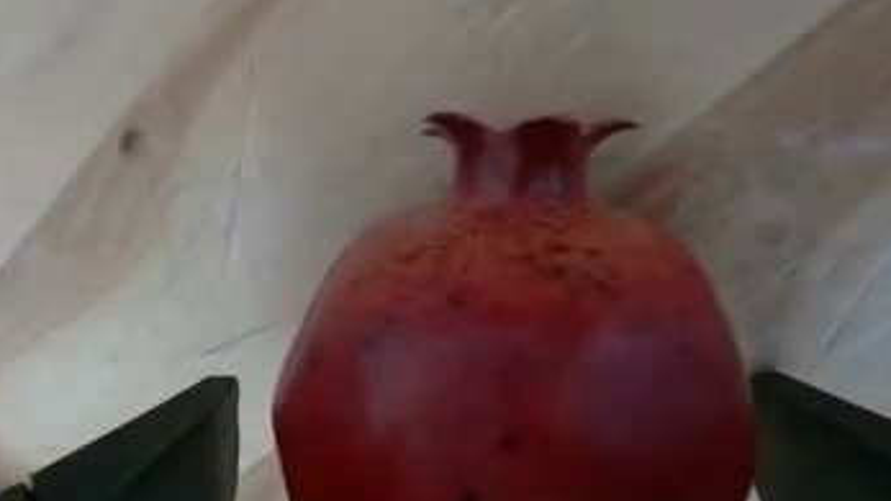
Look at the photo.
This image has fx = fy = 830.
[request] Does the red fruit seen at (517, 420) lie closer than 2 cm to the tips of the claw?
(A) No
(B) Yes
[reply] A
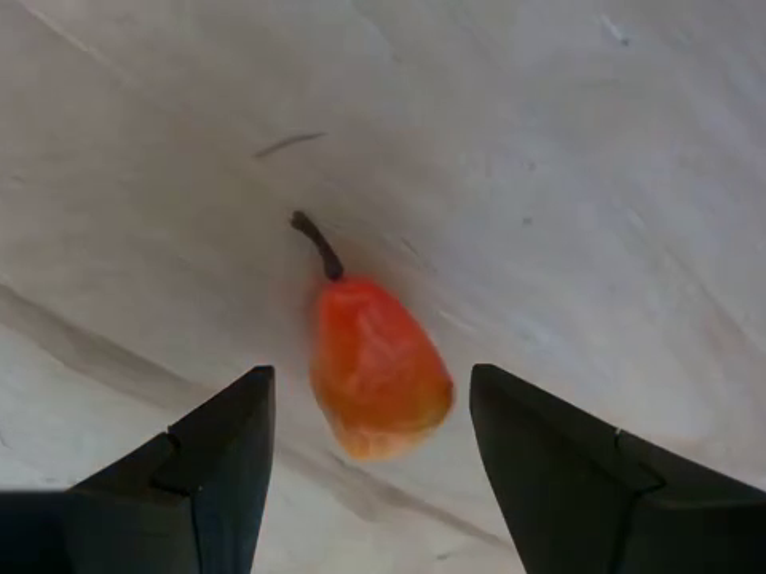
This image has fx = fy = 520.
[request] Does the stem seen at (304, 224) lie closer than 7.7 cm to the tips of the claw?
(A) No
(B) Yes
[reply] B
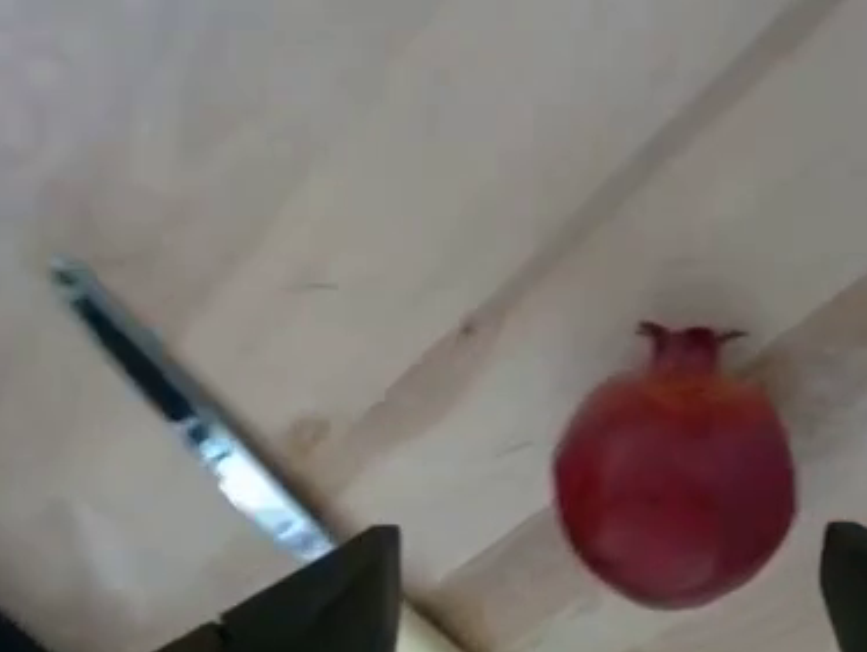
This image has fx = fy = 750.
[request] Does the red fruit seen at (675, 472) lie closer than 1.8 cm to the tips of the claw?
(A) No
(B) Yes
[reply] A
